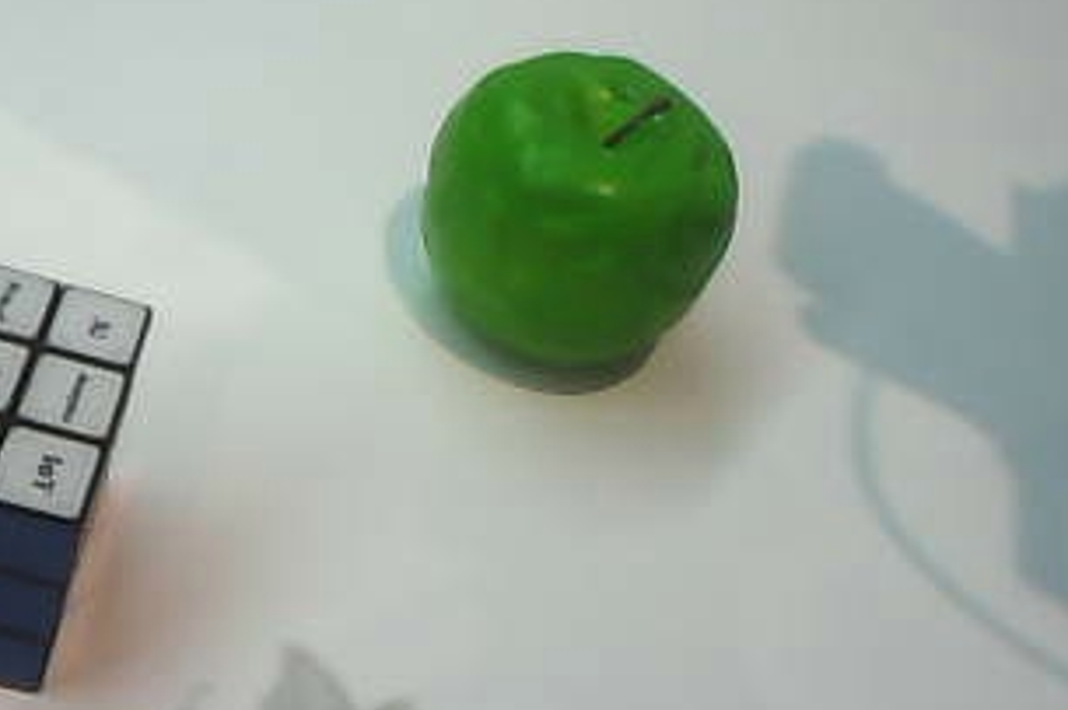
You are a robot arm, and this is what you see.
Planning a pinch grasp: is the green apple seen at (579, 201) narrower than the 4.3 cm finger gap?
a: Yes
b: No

b: No

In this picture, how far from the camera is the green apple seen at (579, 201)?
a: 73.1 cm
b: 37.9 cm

b: 37.9 cm

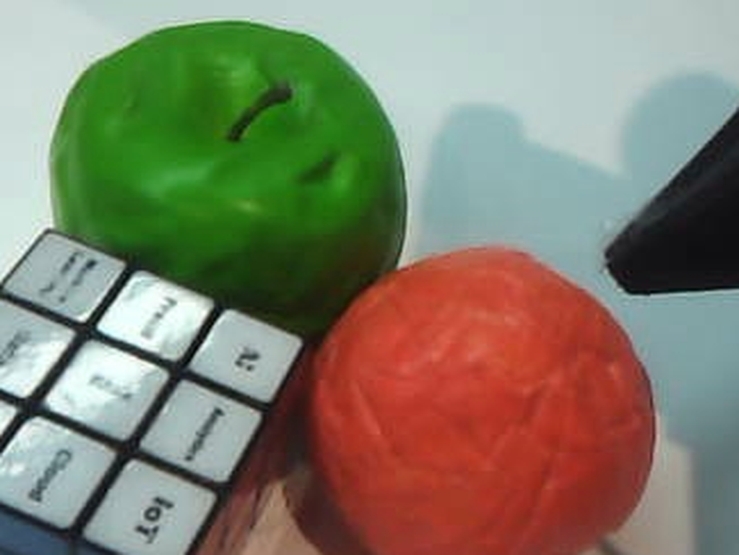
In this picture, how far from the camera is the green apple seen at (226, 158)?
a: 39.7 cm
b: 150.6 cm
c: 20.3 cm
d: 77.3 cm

c: 20.3 cm

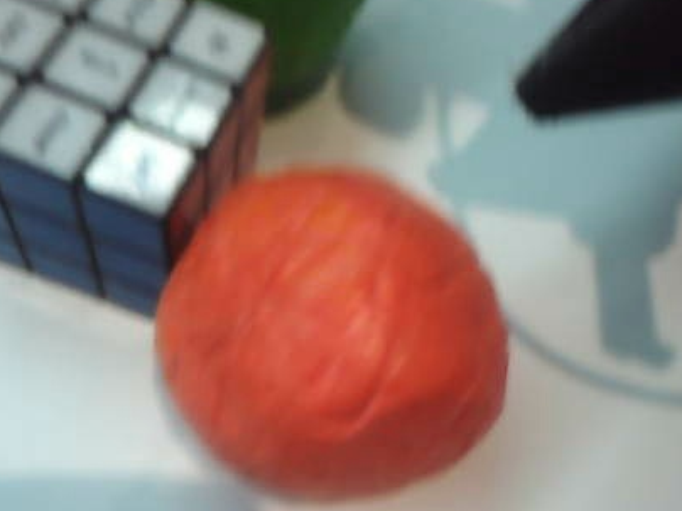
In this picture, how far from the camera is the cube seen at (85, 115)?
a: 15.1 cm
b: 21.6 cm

a: 15.1 cm

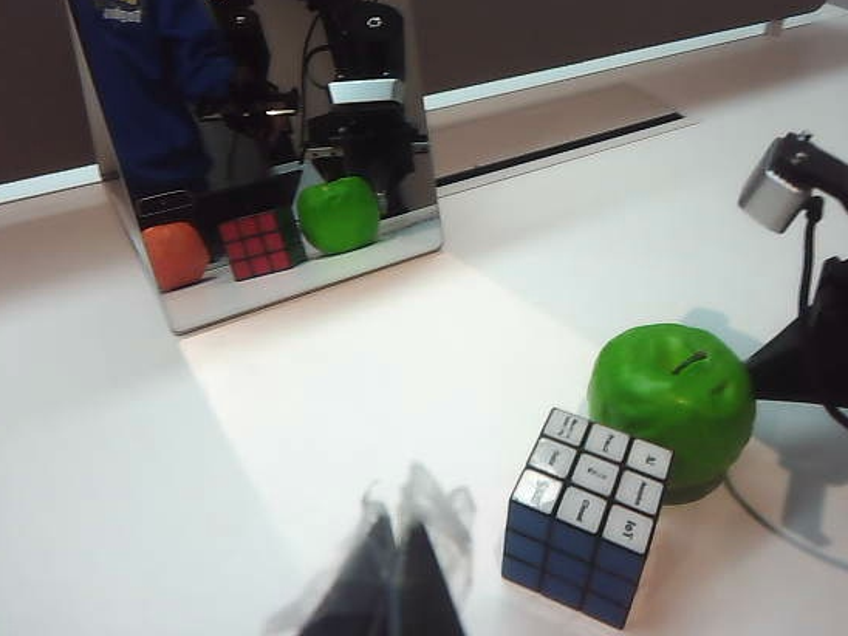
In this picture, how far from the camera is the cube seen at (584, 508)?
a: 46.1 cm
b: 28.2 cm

b: 28.2 cm

